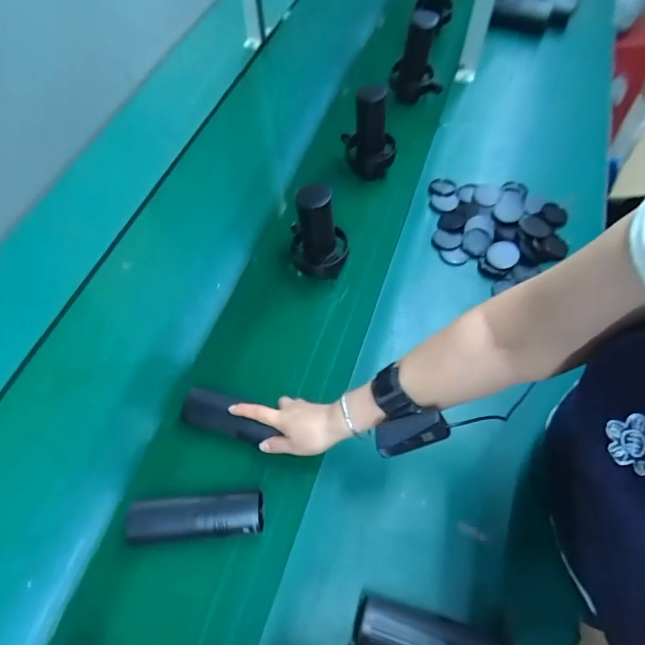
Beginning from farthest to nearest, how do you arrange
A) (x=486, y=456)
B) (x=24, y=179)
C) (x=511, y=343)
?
(x=24, y=179) > (x=486, y=456) > (x=511, y=343)

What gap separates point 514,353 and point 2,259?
0.76 m

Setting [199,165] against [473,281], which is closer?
[473,281]

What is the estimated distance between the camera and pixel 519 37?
47.84 inches

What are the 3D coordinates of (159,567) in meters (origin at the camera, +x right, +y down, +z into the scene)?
(-0.211, 0.316, 0.528)

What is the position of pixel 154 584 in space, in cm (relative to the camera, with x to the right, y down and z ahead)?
(-21.3, 33.1, 51.6)

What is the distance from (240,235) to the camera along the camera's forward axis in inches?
60.90

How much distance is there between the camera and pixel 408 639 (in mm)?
437

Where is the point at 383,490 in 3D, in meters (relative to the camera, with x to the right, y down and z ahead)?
(0.083, 0.231, 0.567)

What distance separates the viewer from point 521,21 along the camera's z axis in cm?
122.4

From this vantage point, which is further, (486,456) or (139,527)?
(486,456)

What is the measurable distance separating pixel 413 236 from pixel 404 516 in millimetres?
494

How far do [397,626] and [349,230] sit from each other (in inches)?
25.16

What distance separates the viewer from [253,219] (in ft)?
4.92

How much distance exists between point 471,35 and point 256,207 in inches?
30.50

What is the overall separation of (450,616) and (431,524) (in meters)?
0.10

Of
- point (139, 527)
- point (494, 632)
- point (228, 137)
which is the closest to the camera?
point (494, 632)

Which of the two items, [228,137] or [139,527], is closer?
[139,527]

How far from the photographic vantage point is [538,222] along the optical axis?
79.6 centimetres

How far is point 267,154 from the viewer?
4.204ft

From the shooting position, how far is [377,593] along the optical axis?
19.77 inches

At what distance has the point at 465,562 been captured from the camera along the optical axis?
0.51 metres

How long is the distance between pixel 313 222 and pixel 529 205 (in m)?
0.45
